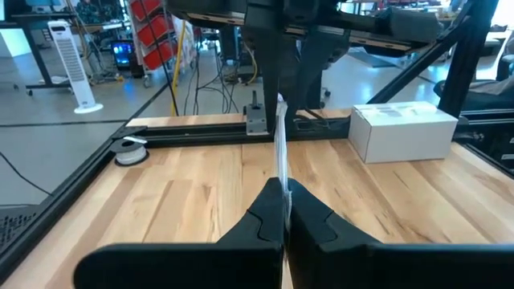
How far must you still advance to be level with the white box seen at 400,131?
14 in.
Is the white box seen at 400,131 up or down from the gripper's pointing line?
Down.
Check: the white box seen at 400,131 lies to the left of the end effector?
No.
